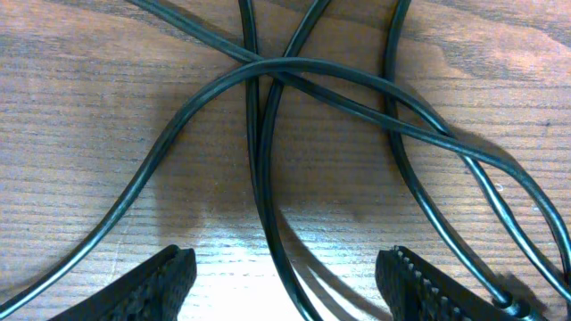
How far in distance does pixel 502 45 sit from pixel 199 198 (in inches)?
5.17

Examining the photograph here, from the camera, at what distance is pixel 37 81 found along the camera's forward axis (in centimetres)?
9.8

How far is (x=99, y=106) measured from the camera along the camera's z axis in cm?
10.1

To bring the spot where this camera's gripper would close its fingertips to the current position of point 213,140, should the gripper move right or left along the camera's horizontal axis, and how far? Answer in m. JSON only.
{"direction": "left", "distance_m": 0.026}

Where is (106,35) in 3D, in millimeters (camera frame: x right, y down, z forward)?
(-62, -43, 98)

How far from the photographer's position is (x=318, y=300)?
0.390 feet

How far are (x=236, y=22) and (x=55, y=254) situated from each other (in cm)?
10.8

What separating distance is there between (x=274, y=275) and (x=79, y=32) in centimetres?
11.2

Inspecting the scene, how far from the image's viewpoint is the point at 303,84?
105 millimetres

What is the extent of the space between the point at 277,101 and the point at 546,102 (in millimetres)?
110

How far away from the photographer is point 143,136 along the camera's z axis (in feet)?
0.340

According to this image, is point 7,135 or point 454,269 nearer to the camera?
point 7,135

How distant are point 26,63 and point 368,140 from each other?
123mm

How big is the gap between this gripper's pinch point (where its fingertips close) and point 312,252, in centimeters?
2.3

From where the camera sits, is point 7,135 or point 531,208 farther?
point 531,208

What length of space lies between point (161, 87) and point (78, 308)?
0.071 m

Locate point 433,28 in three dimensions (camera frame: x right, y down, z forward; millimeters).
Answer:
(55, -50, 108)

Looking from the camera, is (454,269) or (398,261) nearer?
(398,261)

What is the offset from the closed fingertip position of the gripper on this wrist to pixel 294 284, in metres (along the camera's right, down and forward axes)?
(0.004, 0.015, 0.018)

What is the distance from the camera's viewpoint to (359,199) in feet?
0.376

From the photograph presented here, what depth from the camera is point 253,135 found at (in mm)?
106

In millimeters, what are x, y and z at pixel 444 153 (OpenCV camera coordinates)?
(63, -3, 115)

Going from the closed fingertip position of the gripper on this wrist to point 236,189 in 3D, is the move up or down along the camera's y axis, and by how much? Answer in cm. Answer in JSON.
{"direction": "up", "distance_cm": 2.3}

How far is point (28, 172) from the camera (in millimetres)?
101

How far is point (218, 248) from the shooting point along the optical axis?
0.112m
